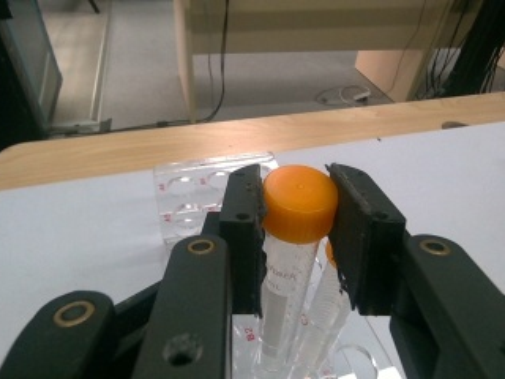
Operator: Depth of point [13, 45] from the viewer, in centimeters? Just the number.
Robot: 110.3
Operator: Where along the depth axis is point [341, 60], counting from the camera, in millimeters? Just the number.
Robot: 2292
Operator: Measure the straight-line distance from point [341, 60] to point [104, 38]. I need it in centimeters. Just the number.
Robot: 162.8
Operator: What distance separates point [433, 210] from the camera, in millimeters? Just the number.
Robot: 300
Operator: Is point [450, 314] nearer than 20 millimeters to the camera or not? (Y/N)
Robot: N
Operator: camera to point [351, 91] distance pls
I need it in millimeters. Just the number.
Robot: 1949
